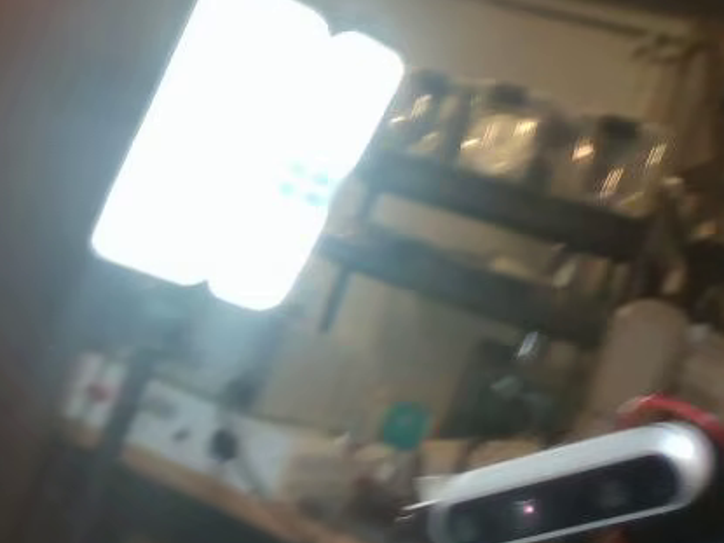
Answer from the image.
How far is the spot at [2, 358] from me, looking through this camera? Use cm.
93.7 cm
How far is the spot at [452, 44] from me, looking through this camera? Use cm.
178.1 cm
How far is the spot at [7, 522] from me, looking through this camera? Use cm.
103.4 cm
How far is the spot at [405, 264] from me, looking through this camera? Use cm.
153.7 cm
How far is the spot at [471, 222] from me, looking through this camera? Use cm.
153.4 cm
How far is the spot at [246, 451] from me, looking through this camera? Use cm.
115.9 cm
